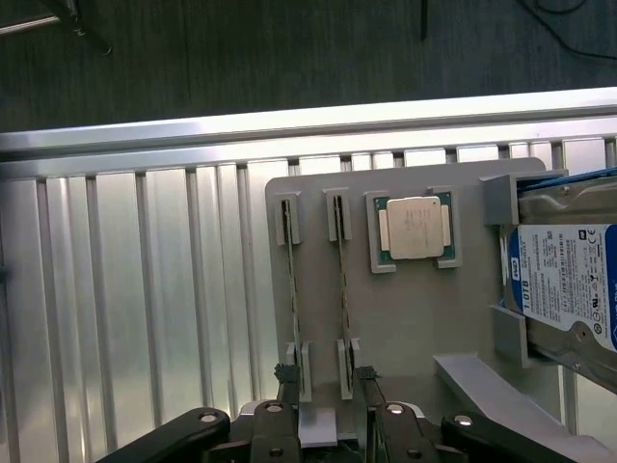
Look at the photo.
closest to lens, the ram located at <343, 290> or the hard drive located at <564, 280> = The hard drive.
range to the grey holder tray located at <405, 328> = 28 cm.
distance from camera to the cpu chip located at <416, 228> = 27 cm.
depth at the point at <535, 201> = 23 cm.
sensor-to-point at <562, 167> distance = 29 cm.
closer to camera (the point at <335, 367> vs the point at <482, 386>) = The point at <482, 386>.
